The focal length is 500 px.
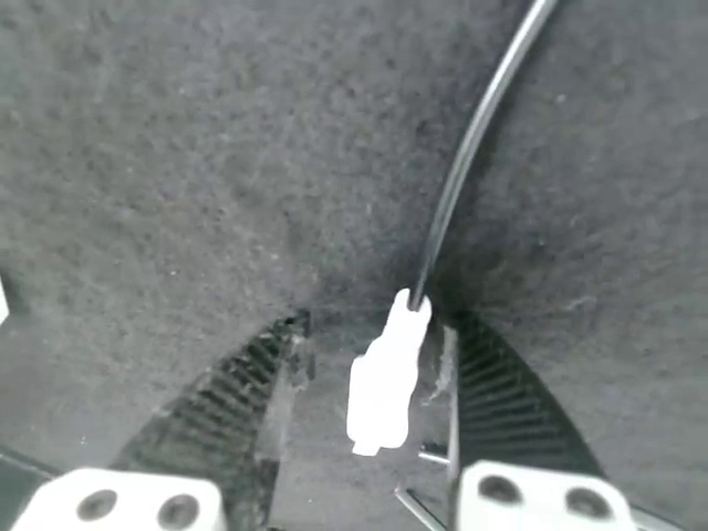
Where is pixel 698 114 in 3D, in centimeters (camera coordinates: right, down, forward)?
(4.8, -2.0, 6.9)

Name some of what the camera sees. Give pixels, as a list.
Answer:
- white two-prong plug [382, 386]

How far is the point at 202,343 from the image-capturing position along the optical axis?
5.48 inches

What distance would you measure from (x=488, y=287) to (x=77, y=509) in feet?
0.261

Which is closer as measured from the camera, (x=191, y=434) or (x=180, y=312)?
(x=191, y=434)

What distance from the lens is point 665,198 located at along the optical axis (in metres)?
0.079

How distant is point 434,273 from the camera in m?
0.102

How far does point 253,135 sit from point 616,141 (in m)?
0.056

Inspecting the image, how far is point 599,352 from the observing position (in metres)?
0.111

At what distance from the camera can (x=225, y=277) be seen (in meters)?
0.115

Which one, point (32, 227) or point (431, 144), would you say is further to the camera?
point (32, 227)

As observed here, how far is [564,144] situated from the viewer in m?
0.076

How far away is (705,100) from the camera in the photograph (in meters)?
0.067

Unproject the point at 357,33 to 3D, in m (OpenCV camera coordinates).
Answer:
(0.001, -0.031, 0.069)

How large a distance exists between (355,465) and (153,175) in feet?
0.438

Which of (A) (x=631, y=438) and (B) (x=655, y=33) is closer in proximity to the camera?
(B) (x=655, y=33)

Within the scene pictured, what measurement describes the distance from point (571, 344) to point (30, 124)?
0.382ft

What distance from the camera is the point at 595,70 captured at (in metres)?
0.067
